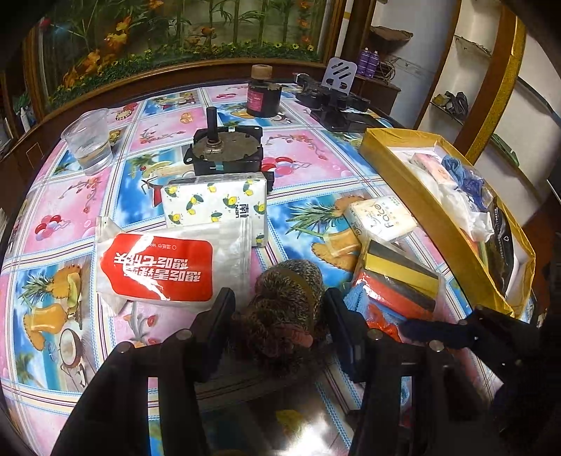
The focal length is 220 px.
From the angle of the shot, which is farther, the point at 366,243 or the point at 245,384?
the point at 366,243

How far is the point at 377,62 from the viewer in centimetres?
98.3

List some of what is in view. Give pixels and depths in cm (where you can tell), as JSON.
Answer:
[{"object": "gold box", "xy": [438, 218], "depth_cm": 19.2}, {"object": "small tissue pack", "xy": [379, 218], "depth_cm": 18.9}, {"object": "plastic cup", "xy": [89, 140]}, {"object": "black motor", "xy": [224, 151], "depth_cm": 15.5}, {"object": "lemon-print tissue pack", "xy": [214, 203], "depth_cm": 13.8}, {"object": "dark jar", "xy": [261, 95], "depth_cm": 29.7}]

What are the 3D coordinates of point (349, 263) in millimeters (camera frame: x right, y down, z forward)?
(60, 24, 178)

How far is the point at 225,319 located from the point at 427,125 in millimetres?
1527

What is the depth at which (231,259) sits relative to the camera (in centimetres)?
13.6

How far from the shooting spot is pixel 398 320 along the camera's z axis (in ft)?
0.44

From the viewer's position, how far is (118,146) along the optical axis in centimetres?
24.9

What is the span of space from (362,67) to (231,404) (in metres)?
1.68

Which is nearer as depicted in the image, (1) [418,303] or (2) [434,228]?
(1) [418,303]

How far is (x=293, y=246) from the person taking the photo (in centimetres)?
18.1

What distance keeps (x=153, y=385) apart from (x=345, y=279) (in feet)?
0.55

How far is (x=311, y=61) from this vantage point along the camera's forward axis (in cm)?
104.5

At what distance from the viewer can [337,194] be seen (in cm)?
22.9

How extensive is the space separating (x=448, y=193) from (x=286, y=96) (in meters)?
0.39

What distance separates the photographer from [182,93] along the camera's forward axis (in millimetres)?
403

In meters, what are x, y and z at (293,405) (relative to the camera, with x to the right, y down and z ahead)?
(0.009, 0.109, 0.107)

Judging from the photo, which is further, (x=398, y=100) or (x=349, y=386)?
(x=398, y=100)
